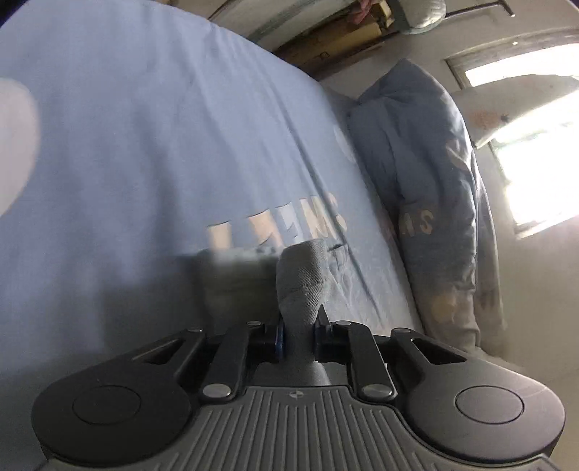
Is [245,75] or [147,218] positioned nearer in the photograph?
[147,218]

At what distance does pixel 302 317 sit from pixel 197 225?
0.274 feet

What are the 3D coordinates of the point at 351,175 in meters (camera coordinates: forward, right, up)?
(0.434, 0.088, 0.121)

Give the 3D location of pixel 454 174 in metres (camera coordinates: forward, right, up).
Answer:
(0.584, 0.391, 0.187)

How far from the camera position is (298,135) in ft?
0.991

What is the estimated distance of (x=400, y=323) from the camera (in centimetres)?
41.5

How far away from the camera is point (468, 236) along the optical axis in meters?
0.593

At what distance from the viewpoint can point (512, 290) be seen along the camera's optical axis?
1.021 metres

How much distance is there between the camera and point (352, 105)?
75.0 centimetres

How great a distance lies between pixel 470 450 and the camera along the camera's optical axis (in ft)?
0.121

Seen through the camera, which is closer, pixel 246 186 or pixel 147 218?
pixel 147 218

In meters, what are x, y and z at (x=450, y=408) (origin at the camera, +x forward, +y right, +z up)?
(0.051, 0.038, -0.040)

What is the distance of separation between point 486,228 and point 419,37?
925 millimetres

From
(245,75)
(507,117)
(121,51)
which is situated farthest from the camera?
(507,117)

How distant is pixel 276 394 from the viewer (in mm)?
63

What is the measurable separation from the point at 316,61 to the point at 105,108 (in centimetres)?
104.6

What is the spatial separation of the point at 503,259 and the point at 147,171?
1.384m

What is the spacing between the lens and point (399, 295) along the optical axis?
1.504ft

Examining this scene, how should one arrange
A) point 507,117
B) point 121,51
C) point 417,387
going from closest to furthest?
point 417,387
point 121,51
point 507,117

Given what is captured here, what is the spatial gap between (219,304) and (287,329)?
4.7 centimetres

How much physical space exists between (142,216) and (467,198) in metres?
0.696

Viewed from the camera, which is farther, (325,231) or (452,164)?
(452,164)

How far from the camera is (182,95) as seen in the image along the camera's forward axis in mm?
157
